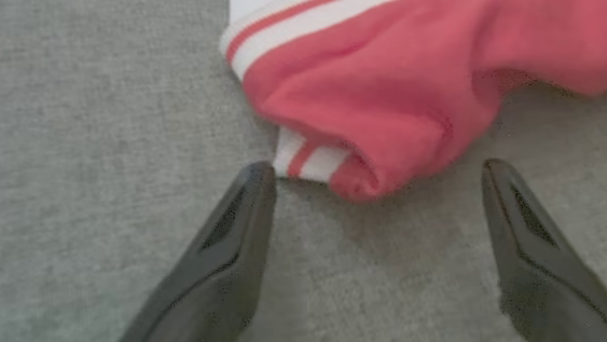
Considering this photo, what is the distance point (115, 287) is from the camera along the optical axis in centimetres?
9.8

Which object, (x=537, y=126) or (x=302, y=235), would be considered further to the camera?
(x=537, y=126)

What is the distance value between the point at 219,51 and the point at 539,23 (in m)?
0.081

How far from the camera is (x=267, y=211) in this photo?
0.096 m

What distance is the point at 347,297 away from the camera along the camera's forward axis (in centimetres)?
10.0

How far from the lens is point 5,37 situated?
13.5 centimetres

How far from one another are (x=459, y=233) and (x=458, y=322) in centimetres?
1.9

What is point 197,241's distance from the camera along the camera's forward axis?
86 mm

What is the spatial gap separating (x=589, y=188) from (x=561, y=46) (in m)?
0.035

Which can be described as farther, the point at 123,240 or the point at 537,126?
the point at 537,126

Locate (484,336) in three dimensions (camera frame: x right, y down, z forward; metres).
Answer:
(0.034, 0.031, 0.098)

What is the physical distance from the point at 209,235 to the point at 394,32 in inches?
2.40

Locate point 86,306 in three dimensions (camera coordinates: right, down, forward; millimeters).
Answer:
(-36, 23, 96)

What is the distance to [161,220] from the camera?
0.349ft

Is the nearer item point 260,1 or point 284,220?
point 284,220

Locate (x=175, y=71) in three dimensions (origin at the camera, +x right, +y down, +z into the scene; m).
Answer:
(-0.031, -0.024, 0.132)

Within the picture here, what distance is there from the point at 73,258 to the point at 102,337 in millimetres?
16

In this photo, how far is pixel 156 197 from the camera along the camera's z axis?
109 mm

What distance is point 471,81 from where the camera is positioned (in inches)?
4.30

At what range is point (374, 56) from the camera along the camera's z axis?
110mm

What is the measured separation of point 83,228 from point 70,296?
0.013 metres
